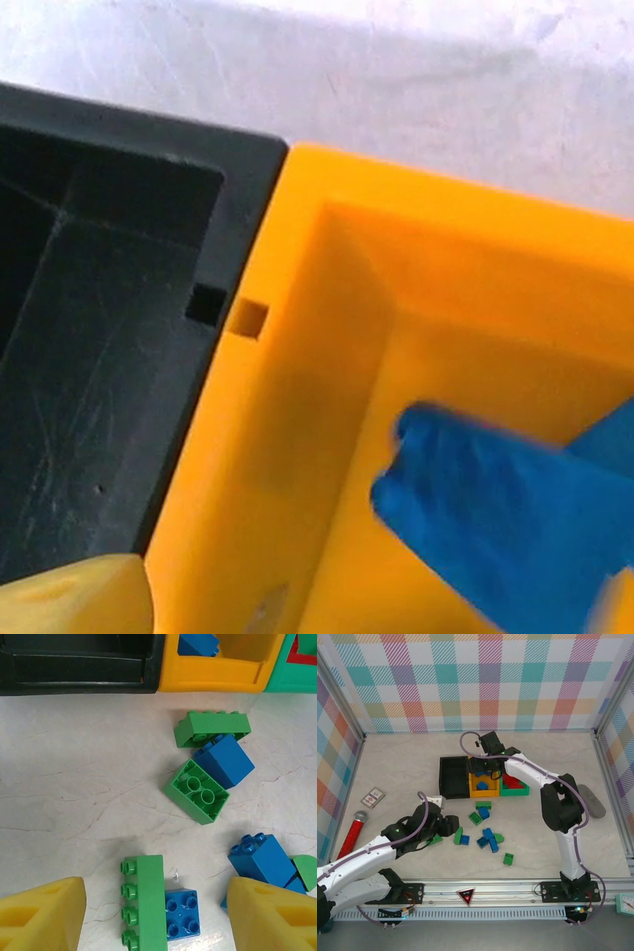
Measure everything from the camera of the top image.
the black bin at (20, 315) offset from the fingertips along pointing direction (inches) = 5.2
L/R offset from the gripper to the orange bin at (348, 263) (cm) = left: 1.1
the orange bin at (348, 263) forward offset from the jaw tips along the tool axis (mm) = 68
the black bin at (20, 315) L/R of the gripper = left
